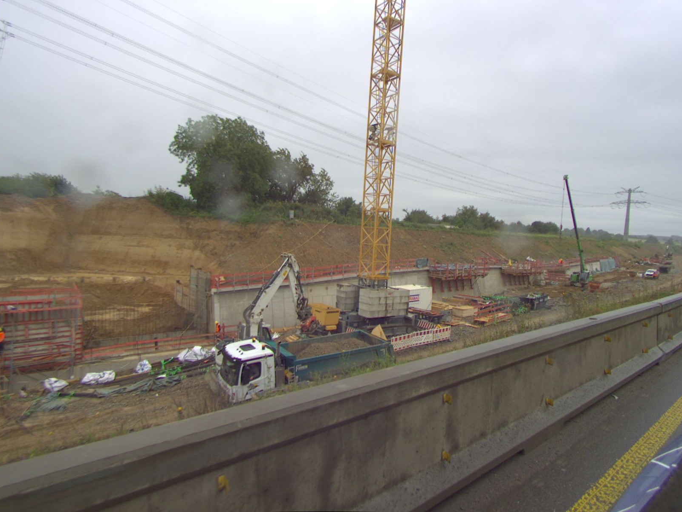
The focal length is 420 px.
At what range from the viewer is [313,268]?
4196 cm

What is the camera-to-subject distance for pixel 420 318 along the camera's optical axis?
35.7 meters

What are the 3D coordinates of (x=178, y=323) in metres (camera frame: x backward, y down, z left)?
(-39.06, 6.09, 15.20)

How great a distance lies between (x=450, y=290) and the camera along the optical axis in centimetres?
5815

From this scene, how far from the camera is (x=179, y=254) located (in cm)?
5097

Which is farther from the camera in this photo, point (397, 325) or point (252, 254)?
point (252, 254)

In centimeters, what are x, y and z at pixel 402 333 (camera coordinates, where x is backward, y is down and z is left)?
(-3258, 563, -467)

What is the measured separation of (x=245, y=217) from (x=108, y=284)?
1858 centimetres

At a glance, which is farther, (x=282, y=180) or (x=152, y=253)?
(x=282, y=180)

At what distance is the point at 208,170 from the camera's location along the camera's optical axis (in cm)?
5692

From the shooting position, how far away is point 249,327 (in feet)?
75.1

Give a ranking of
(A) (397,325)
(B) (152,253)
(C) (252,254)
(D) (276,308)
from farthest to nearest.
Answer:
(B) (152,253)
(C) (252,254)
(D) (276,308)
(A) (397,325)

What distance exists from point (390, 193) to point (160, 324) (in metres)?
23.6

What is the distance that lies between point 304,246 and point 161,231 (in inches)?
765

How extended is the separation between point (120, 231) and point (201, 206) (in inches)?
472

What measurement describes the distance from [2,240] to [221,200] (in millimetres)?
26240

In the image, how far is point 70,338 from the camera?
28.5 metres

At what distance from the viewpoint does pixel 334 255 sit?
167ft

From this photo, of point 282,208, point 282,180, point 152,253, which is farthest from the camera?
point 282,180

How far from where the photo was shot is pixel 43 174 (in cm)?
6797

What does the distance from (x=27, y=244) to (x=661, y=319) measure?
55.7m

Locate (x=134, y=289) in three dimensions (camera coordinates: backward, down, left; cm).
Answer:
(-4525, 354, 2244)

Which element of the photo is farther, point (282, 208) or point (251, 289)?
point (282, 208)
